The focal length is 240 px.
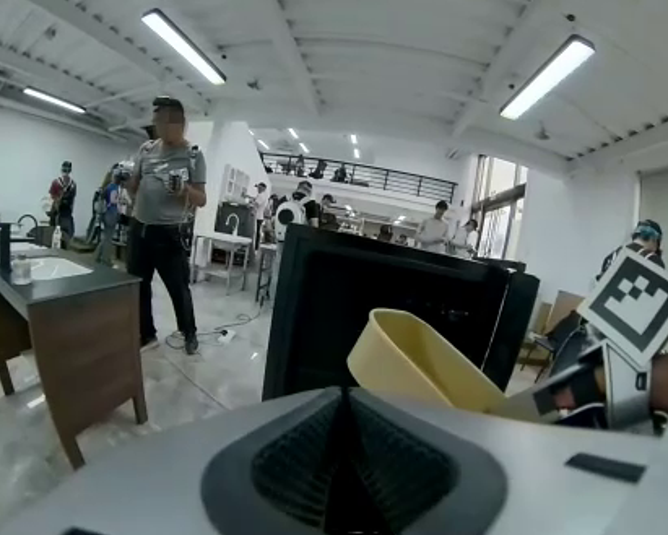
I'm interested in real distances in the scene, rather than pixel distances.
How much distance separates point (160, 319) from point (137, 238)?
3.087ft

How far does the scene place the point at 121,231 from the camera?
3.387 m

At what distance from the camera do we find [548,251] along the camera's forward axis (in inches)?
122.16

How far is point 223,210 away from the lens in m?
3.621

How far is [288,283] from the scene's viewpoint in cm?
35.4

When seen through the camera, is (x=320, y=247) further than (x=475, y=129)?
No

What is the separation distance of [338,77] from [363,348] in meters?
3.135

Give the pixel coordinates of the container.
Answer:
(423,363)

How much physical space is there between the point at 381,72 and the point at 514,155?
212.9cm

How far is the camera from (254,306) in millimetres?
2929

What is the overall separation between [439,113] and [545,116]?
128.8 centimetres

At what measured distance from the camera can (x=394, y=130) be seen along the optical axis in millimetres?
3015

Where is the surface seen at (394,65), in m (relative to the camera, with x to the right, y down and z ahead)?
(0.610, -2.064, 2.064)

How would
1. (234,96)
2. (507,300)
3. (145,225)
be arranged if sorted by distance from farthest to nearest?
(234,96) > (145,225) > (507,300)

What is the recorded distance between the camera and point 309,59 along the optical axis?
2172 mm

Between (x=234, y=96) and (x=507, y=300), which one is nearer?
(x=507, y=300)

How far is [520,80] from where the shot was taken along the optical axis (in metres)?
1.632

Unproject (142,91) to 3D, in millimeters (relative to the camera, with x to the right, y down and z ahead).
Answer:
(-2987, -2752, 2771)
